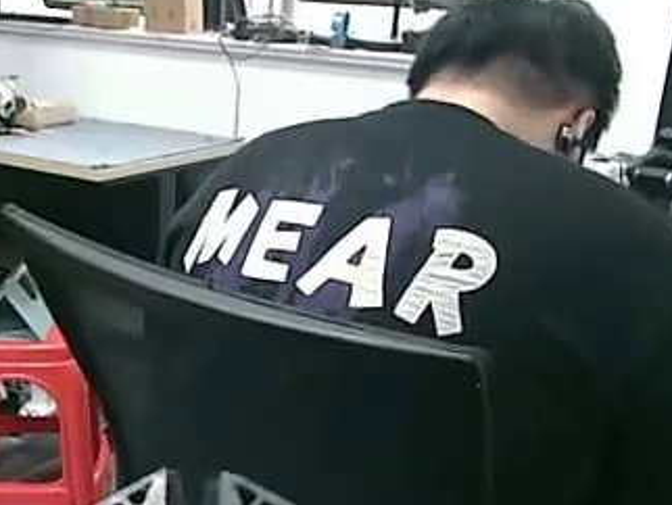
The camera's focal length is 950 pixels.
Input: Give me the range from the camera to point (650, 424). I need it in feet.
Output: 2.1ft
Input: what depth is point (228, 65) at
I need it in feet.
Output: 7.4ft
Input: Estimate, in the real 3D scene, the distance from point (643, 314) to point (138, 109). I need it in feet.
Output: 6.4ft
Input: How far is point (159, 90) from where the picture was taken, in feet?
Output: 7.7ft
Input: Estimate the camera's range to point (643, 314). I need it in feet.
Output: 2.0ft
Input: I'd like to know the distance between point (228, 65) and point (378, 34). I need it in feet.
Output: 1.2ft
